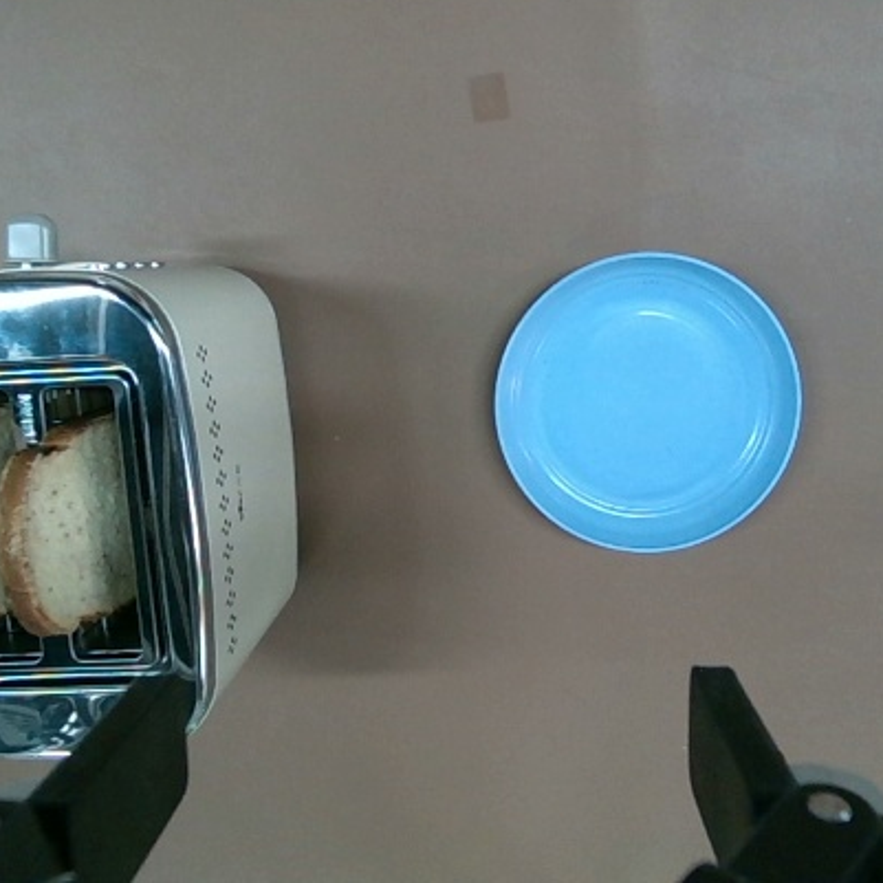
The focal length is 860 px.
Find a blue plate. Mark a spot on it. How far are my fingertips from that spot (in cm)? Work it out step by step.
Where the fingertips would meet: at (442, 686), depth: about 16.4 cm
Blue plate: at (648, 399), depth: about 57.3 cm
Ahead = object depth - fingertip depth = 57.3 - 16.4 = 40.9 cm
Right of the fingertips: about 11.3 cm
Down from the fingertips: about -3.8 cm
Distance = sqrt(ahead^2 + right^2 + down^2) = sqrt(40.9^2 + 11.3^2 + (-3.8)^2) = 42.6 cm
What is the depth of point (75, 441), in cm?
40.8
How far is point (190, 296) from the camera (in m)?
0.452
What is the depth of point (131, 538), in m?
0.444
